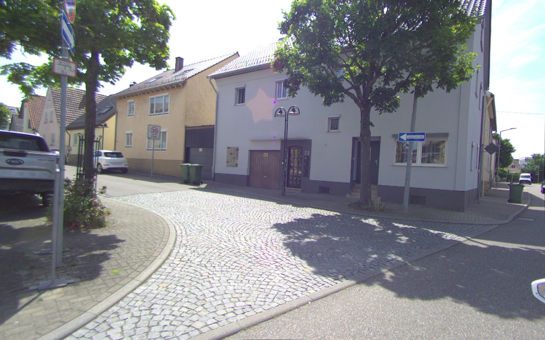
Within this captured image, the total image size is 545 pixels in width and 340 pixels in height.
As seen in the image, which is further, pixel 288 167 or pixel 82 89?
pixel 288 167

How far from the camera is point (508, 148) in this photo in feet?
183

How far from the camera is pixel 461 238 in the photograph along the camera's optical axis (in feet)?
21.7

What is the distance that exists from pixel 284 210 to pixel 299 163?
7.62 m

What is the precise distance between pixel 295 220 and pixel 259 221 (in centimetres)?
102

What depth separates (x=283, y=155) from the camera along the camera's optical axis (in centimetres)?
1215

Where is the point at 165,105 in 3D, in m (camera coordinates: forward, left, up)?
(21.81, 8.54, 4.97)

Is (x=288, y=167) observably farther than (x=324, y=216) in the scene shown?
Yes

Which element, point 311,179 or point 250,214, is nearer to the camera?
point 250,214

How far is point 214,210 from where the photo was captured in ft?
27.4

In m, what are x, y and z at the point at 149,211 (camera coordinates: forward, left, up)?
(7.63, 3.42, -1.03)

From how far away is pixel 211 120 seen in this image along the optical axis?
2192cm

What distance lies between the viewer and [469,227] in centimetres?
782

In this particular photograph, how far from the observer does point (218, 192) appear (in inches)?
477

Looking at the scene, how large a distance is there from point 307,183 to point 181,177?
7.14 meters

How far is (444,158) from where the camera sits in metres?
10.6

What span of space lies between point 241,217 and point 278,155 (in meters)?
7.87

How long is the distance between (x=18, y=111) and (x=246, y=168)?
157ft

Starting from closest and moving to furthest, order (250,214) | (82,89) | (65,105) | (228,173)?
(82,89), (250,214), (228,173), (65,105)

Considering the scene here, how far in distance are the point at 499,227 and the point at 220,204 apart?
841 centimetres

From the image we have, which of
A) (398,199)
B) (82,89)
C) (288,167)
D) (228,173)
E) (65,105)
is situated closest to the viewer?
(82,89)

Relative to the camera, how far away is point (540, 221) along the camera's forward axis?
367 inches

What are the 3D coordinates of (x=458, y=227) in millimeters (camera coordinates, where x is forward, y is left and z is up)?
(7709, -5075, -1468)
